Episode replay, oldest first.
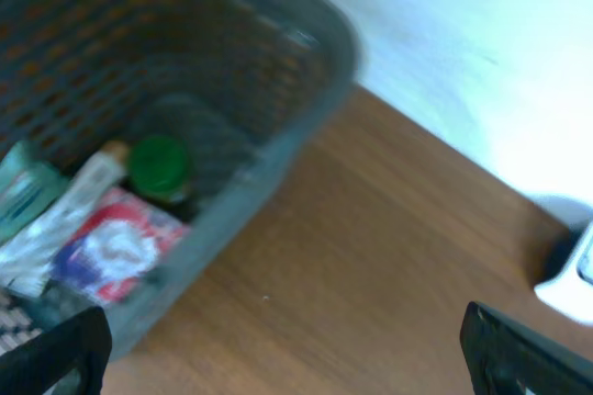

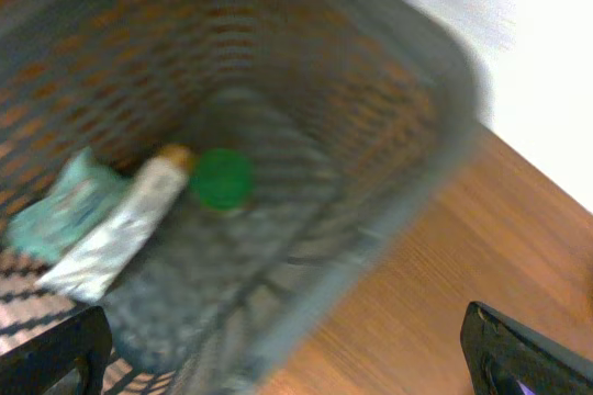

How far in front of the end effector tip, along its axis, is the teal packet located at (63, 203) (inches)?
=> 10.6 in
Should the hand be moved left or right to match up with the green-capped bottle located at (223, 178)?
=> left
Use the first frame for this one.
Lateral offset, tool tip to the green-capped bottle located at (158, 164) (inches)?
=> left: 6.1 in
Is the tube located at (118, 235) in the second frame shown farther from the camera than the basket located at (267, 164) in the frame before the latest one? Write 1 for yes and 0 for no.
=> 1
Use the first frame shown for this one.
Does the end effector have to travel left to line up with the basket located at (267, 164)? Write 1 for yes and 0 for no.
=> 1
